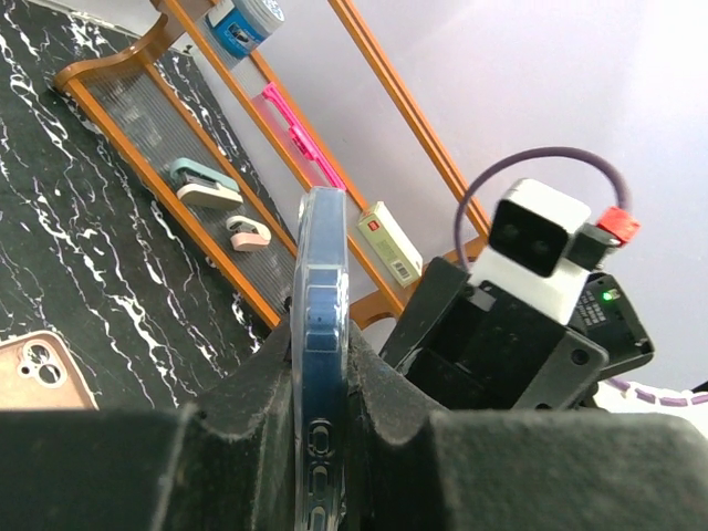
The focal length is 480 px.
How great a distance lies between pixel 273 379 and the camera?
9.2cm

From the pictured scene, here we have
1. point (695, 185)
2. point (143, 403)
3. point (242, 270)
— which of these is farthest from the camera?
point (695, 185)

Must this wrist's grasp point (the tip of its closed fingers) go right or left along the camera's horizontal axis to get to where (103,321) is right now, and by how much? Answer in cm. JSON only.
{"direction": "left", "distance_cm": 21.7}

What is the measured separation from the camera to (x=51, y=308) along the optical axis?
1.253 feet

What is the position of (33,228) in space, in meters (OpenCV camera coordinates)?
(-0.283, -0.033, 0.404)

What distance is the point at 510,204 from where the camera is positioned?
0.26 m

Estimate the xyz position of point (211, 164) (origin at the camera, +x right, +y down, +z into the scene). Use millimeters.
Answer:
(-204, -145, 674)

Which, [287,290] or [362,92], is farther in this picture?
[362,92]

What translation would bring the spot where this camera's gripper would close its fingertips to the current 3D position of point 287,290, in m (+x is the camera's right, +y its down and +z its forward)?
(-0.087, 0.017, 0.543)

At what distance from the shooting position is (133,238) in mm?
502

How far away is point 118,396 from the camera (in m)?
0.40

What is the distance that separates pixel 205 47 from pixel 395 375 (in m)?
0.51

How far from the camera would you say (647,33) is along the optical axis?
2.121ft

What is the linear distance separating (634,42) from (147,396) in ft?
2.41

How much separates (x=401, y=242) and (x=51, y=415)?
0.63m

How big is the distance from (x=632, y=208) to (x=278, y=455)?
2.456ft

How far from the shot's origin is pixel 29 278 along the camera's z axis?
0.38m

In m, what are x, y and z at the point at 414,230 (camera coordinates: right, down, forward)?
(0.099, -0.058, 0.806)

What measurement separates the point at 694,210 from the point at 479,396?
1.967ft

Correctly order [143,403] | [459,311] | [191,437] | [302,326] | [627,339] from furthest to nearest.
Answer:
[143,403] > [627,339] > [459,311] > [302,326] > [191,437]

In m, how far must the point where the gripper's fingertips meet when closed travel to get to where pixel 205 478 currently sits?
0.11

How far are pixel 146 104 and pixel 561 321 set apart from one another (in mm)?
576

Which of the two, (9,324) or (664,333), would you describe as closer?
(9,324)

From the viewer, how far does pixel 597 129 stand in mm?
689

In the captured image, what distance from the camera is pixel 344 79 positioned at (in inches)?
31.33

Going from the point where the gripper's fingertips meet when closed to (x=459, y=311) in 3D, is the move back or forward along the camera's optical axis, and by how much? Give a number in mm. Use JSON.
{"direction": "forward", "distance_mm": 112}
